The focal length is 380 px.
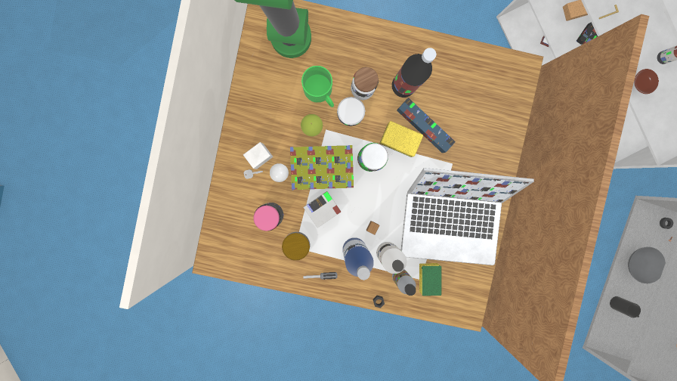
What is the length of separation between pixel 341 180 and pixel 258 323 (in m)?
1.194

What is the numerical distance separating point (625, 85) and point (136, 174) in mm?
2017

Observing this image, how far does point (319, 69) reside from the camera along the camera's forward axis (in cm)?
112.5

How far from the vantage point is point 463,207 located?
3.921 feet

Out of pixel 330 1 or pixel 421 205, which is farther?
pixel 330 1

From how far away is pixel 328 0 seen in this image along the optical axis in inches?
76.81

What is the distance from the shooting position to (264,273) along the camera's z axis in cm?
119.8

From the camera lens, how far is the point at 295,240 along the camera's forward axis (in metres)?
1.160

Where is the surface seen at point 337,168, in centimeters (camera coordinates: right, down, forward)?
(-0.3, -6.5, 115.5)

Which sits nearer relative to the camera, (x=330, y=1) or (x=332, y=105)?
(x=332, y=105)

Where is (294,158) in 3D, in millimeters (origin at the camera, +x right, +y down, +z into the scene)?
(-134, -97, 1150)

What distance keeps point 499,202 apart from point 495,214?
38mm

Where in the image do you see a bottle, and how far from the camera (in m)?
(357, 258), 0.978 m

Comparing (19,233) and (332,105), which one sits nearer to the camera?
(332,105)

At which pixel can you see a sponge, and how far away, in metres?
[401, 139], 1.155 metres

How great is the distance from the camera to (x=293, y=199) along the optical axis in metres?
1.192

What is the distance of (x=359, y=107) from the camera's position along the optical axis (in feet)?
3.786

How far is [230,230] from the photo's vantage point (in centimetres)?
119.0

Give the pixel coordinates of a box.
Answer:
[425, 125]

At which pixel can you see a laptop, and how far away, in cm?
(456, 215), 119.5 cm

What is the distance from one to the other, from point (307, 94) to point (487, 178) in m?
0.559
